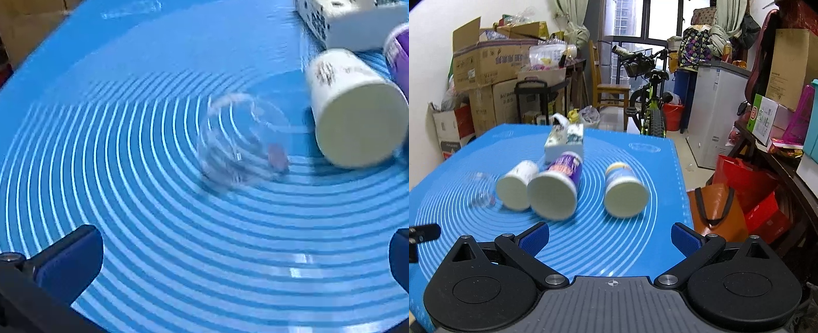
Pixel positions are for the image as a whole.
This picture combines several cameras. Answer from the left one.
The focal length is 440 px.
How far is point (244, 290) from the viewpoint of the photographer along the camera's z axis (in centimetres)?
24.1

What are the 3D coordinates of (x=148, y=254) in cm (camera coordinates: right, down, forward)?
(-3.5, 5.5, 27.0)

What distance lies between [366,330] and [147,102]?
0.894ft

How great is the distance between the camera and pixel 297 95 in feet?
1.215

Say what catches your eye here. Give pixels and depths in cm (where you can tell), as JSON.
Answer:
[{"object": "blue mat", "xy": [131, 72], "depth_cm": 43.9}, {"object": "tissue box", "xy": [345, 10], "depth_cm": 38.0}, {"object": "white paper cup", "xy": [357, 107], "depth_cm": 27.0}, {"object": "clear plastic cup", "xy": [243, 142]}]

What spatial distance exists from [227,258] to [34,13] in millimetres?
816

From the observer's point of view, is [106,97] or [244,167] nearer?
[244,167]

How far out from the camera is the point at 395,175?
0.935 ft

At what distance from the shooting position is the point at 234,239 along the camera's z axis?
26.8cm

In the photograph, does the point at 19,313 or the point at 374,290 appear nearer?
the point at 19,313

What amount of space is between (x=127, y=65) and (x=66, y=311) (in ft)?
1.319

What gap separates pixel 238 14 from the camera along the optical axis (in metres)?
0.514

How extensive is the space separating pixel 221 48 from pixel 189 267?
0.271 m

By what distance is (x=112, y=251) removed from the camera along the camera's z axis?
0.900 ft

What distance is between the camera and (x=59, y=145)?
364mm

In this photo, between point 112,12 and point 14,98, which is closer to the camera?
point 14,98

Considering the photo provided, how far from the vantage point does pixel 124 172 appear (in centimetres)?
32.9

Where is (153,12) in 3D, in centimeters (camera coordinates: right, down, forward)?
(-7.0, -20.2, 55.4)
